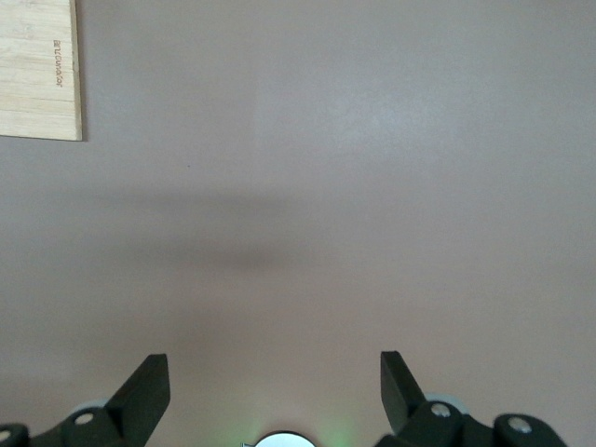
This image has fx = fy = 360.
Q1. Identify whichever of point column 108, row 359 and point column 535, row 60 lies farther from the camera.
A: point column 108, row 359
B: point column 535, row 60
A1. A

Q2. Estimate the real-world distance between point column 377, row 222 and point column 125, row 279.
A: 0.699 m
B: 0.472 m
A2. B

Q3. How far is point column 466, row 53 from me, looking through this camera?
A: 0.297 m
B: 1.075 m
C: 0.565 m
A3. C

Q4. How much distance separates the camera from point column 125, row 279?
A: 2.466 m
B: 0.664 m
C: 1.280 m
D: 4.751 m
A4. B

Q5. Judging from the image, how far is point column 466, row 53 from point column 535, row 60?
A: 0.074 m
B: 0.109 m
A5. B

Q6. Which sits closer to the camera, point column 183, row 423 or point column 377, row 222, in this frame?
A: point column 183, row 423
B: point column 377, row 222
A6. B

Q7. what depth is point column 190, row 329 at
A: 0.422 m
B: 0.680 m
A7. B

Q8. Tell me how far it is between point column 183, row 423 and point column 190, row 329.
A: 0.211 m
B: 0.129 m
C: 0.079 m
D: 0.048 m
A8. A

